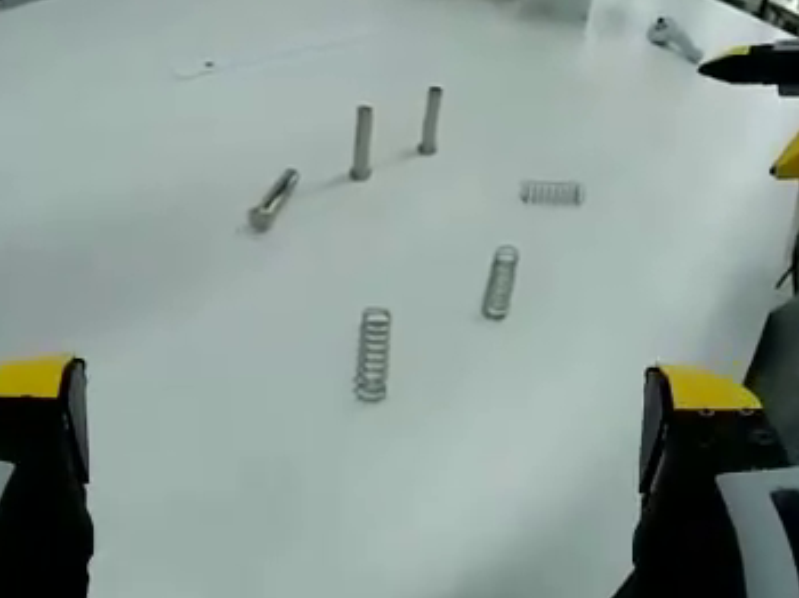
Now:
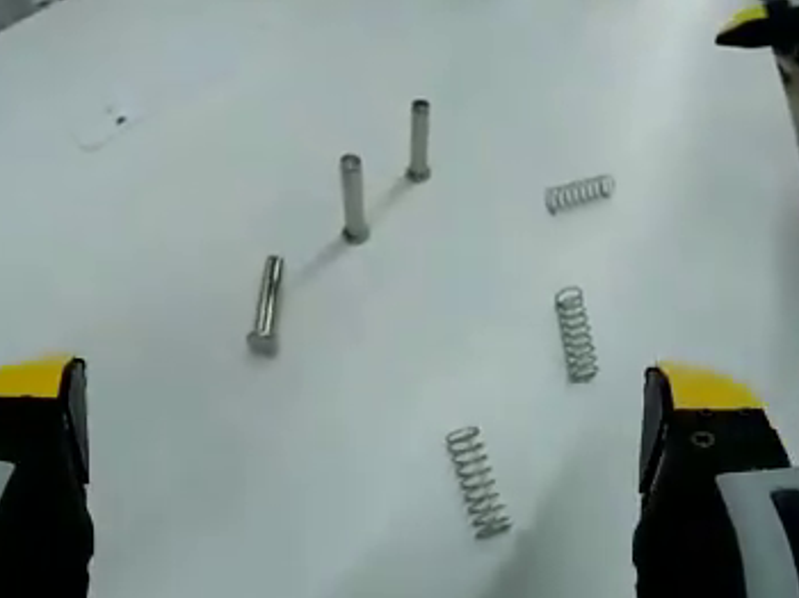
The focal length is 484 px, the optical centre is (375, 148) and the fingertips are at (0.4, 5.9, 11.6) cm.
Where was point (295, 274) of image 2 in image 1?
[304, 187]
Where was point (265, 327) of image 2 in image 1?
[268, 209]
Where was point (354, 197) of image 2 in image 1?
[363, 140]
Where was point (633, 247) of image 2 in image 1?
[582, 241]
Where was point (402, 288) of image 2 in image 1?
[379, 216]
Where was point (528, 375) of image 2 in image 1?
[451, 300]
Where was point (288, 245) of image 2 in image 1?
[305, 167]
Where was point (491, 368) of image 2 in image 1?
[424, 286]
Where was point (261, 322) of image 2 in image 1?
[265, 206]
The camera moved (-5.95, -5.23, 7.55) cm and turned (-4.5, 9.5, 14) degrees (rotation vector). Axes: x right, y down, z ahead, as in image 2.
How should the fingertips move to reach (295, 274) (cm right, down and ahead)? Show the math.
Match in image 1: (304, 187)
Lens distortion: small
Without the rotation = (304, 187) rotated by (4.5, -9.5, -14) degrees = (228, 176)
Disparity in y = 176 - 274 = -98 px
Pixels from centre = 176 - 148 = 28 px
Depth = (focal length · move down - pixels from centre · move ahead) / disparity = (484 · (-5.23) - 28 · 7.55) / (-98) = (-2531.32 - 211.4) / (-98) = -2742.72 / (-98) = 28.0 cm
Right of the camera ≈ -4.8 cm
Down from the camera ≈ 7.6 cm
From the fingertips = (right, down, depth) - fingertips = (-4.8, 7.6, 28.0) - (0.4, 5.9, 11.6) = (-5.2, 1.7, 16.4) cm
Between the fingers? no
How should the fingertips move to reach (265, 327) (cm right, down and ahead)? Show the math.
Match in image 1: (268, 209)
Lens distortion: too large to triangulate
Depth by eye ≈ 23.6 cm
Right of the camera ≈ -5.7 cm
Down from the camera ≈ 9.3 cm
From the fingertips = (right, down, depth) - fingertips = (-5.7, 9.3, 23.6) - (0.4, 5.9, 11.6) = (-6.1, 3.4, 12.0) cm
Between the fingers? no
